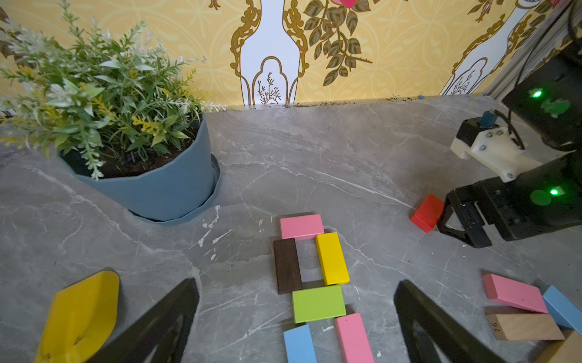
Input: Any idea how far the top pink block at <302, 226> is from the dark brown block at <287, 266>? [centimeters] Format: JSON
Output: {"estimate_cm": 5.4}
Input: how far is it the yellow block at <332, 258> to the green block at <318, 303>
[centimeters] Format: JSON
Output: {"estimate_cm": 5.3}
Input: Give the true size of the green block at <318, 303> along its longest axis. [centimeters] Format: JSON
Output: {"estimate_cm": 6.0}
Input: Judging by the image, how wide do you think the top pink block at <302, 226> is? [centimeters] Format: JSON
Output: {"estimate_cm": 3.1}
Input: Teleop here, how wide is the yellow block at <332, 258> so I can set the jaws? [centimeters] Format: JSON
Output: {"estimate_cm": 3.2}
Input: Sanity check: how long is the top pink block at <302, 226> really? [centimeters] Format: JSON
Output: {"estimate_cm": 6.0}
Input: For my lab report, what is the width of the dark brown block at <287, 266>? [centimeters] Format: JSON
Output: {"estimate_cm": 3.0}
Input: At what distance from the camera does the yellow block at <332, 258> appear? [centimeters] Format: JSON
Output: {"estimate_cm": 26.5}
